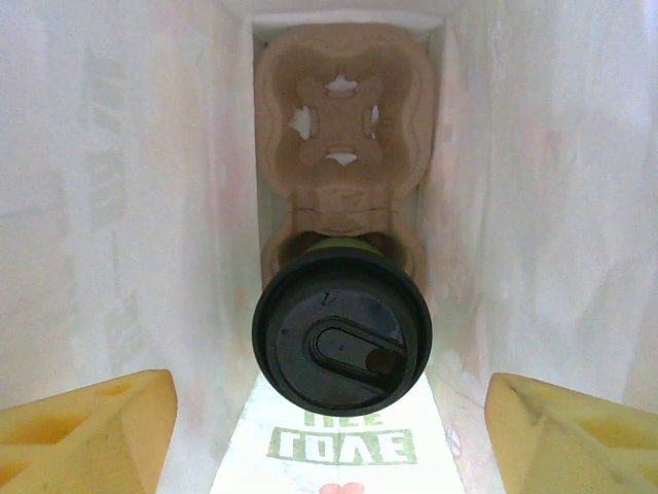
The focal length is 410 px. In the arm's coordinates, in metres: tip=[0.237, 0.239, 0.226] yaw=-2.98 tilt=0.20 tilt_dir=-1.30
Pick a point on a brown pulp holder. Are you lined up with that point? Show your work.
Brown pulp holder: at (334, 200)
Going straight down, the gripper lands at: (336, 264)
Error right in the picture ≈ -0.002 m
Error up in the picture ≈ 0.019 m
Picture right, in the arm's axes = (cos(yaw), sin(yaw)) = (cos(-2.98), sin(-2.98)) = (-0.987, -0.161)
Picture up, in the arm's axes = (-sin(yaw), cos(yaw)) = (0.161, -0.987)
Move = error right · picture right + error up · picture up = -0.002 · (-0.987, -0.161) + 0.019 · (0.161, -0.987) = (0.005, -0.018) m
Target = tip + move = (0.237, 0.239) + (0.005, -0.018) = (0.242, 0.221) m
Length of the move = √(0.005² + (-0.018)²) = 0.019 m
Lined up (within 0.02 m)? 0.019 < 0.02, so yes
